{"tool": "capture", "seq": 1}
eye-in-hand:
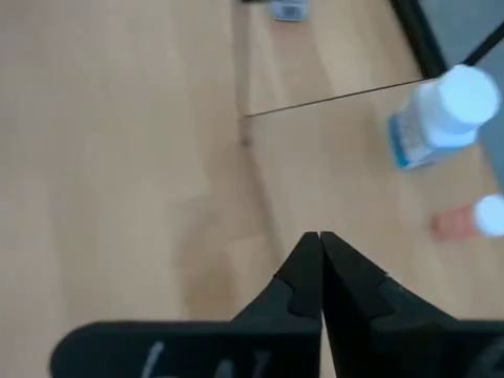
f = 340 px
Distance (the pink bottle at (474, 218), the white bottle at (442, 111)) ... 7.3 cm.
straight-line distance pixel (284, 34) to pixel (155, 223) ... 23.0 cm.
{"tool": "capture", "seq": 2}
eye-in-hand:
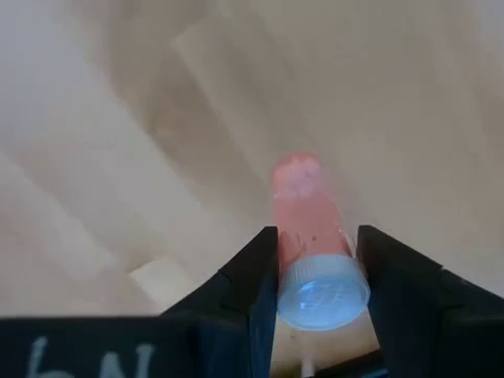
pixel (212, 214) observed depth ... 25.6 cm.
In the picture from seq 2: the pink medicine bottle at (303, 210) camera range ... 10.9 cm.
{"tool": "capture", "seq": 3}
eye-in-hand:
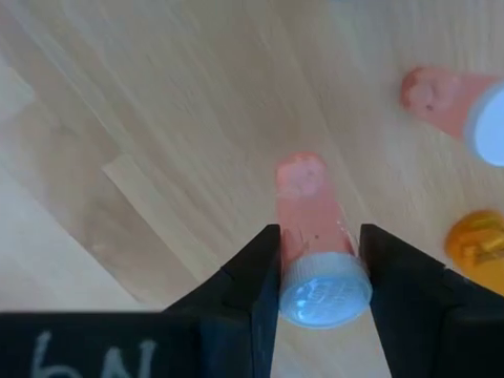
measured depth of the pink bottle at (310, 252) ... 9.1 cm.
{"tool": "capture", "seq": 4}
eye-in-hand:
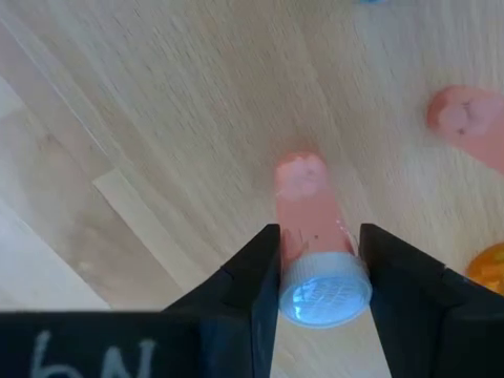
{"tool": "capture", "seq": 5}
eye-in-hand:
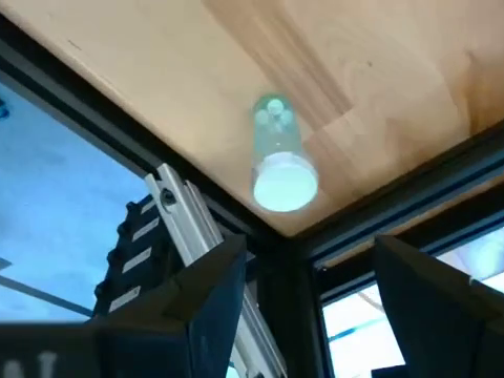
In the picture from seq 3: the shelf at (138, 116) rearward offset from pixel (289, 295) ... 6.6 cm.
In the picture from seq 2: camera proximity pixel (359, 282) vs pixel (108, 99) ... Pixel (359, 282).
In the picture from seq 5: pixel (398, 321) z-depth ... 9.2 cm.
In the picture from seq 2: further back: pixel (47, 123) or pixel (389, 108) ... Pixel (47, 123).
